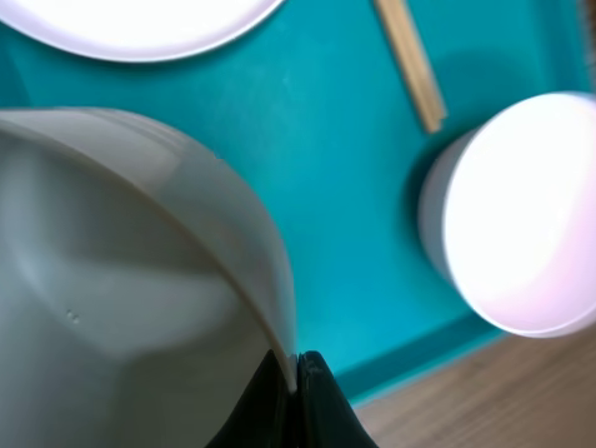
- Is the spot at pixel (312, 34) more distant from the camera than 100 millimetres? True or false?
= True.
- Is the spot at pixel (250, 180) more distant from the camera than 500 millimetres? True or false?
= False.
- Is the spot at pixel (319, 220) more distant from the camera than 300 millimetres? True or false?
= False.
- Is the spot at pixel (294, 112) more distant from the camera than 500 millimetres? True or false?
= False.
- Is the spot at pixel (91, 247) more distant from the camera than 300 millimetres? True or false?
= False.
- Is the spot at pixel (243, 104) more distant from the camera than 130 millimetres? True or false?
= True.
